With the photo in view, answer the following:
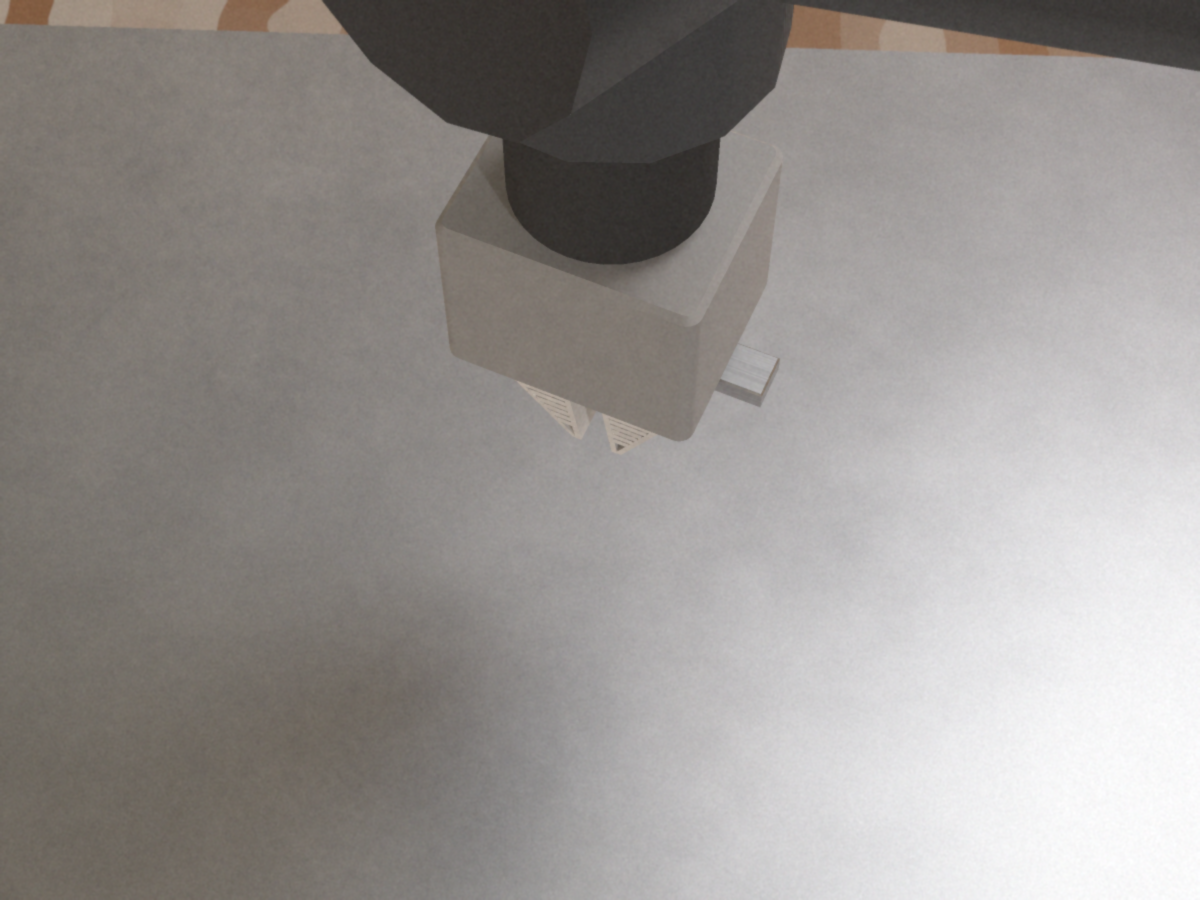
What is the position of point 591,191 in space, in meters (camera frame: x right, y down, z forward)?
(-0.002, -0.056, 0.424)

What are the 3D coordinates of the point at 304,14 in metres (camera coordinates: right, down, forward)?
(-0.302, -0.445, 2.001)

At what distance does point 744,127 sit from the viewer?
73.3 cm

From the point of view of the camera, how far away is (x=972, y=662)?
601 millimetres

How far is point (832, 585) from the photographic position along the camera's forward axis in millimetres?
617

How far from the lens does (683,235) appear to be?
1.468ft

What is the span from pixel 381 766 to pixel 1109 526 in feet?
0.802

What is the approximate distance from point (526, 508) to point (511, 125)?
0.967ft

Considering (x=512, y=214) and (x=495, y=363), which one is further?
(x=495, y=363)

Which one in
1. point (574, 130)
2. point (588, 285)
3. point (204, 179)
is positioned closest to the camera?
point (574, 130)

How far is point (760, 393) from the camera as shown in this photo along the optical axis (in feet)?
1.631

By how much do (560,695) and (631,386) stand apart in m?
0.150

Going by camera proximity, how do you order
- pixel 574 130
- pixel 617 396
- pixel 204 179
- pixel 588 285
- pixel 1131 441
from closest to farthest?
pixel 574 130, pixel 588 285, pixel 617 396, pixel 1131 441, pixel 204 179

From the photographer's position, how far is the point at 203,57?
753mm

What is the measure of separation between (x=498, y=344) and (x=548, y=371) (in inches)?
0.55

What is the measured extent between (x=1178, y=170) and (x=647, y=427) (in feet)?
1.063

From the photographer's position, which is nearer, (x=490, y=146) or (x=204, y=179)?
(x=490, y=146)

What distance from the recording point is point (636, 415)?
1.593 feet

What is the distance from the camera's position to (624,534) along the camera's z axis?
0.627 meters

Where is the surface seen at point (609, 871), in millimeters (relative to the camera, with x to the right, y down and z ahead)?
(3, 121, 560)

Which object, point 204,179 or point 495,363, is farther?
point 204,179

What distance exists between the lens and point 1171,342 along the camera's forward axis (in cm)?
67.5

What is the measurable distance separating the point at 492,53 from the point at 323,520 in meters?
0.313
